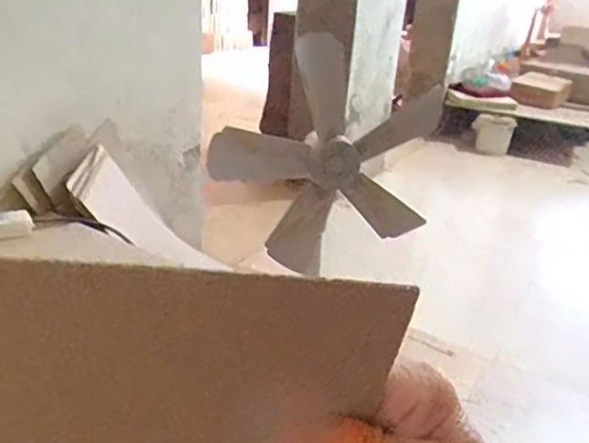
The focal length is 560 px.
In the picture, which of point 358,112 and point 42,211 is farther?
point 358,112

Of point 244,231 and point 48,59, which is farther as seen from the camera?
point 244,231

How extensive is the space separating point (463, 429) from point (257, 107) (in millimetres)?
2732

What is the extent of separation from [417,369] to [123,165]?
3.531ft

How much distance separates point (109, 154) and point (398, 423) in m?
1.066

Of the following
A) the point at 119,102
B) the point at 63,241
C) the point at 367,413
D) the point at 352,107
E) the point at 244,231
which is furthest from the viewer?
the point at 352,107

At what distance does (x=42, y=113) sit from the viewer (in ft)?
3.336

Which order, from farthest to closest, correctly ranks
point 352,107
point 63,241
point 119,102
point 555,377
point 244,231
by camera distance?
point 352,107 > point 244,231 > point 555,377 > point 119,102 > point 63,241

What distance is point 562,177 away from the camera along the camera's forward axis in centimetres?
258.3

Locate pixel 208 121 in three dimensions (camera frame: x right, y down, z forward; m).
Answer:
(-0.432, -0.506, 2.832)

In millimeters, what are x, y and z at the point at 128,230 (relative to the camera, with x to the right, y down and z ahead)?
(-371, 19, 1252)

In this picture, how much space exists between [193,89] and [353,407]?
1184 millimetres

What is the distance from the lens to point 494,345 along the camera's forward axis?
1348 millimetres

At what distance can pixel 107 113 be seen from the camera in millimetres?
1133

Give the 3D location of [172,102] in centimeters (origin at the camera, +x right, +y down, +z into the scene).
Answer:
(-27.7, -27.1, 127.1)

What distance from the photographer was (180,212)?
4.610 ft

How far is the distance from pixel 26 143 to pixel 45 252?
7.88 inches

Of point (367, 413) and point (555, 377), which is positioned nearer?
point (367, 413)

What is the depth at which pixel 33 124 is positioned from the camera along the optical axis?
100.7 centimetres

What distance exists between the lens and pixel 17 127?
985 millimetres

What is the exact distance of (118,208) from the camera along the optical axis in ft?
3.997

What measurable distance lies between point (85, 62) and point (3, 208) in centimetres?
30.9

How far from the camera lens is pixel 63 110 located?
1.050m
